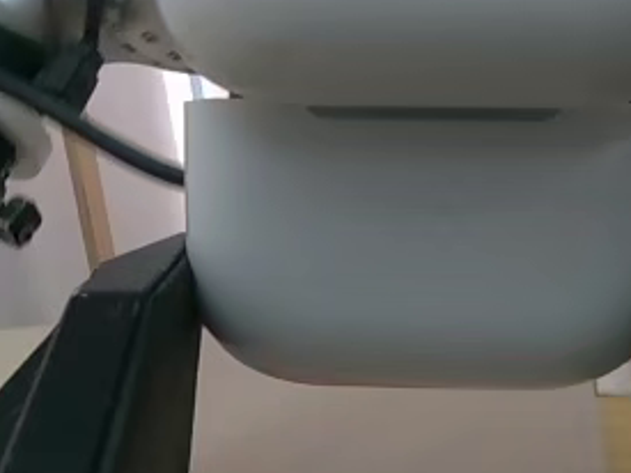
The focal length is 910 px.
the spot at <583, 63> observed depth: 8cm
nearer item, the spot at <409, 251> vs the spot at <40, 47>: the spot at <409, 251>
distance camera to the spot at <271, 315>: 9cm
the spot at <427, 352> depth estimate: 9cm
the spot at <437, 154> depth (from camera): 9cm
